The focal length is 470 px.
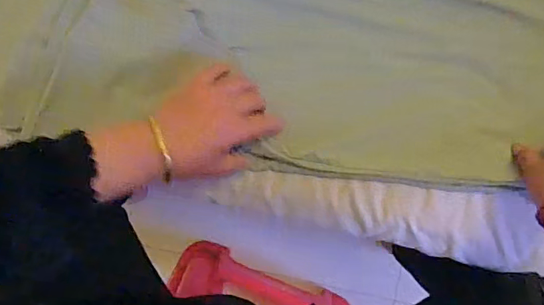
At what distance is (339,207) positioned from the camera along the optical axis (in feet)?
1.705

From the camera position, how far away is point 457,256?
1.713ft

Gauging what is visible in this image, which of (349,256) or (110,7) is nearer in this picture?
(110,7)

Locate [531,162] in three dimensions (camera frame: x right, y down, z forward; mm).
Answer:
(270, 10, 479)

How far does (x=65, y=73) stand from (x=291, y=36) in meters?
0.240

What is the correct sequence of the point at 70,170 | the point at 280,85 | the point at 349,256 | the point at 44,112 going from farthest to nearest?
the point at 349,256 → the point at 280,85 → the point at 44,112 → the point at 70,170

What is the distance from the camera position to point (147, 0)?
484mm

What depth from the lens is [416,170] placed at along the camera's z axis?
0.507 m

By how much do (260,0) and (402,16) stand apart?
16.2 centimetres

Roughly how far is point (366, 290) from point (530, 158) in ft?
1.834

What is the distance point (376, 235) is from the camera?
529mm

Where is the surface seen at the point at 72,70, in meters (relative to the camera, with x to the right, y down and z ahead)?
(-0.202, -0.084, 0.479)

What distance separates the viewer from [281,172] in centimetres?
50.8

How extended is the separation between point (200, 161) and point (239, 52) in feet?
0.415

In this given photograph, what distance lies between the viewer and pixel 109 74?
19.37 inches

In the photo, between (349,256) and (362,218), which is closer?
(362,218)

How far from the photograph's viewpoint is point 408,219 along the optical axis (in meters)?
0.514

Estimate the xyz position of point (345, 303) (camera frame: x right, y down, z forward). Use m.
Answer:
(0.152, 0.309, 0.970)

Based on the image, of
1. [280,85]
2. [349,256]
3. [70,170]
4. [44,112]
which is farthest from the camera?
[349,256]

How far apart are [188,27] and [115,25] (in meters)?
0.074

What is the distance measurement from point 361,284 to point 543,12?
65.3cm

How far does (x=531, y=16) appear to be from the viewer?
48.2 cm

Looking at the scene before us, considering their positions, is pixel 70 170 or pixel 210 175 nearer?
pixel 70 170
